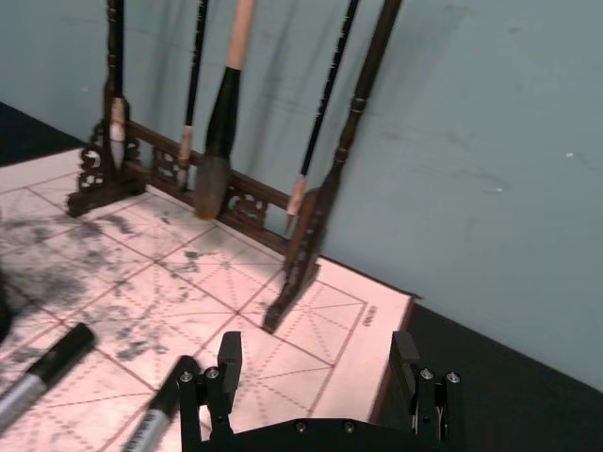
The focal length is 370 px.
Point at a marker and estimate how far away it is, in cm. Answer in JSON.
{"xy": [66, 353], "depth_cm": 25.0}
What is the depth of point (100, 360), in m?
0.27
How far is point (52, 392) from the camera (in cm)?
24.2
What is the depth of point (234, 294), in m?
0.36
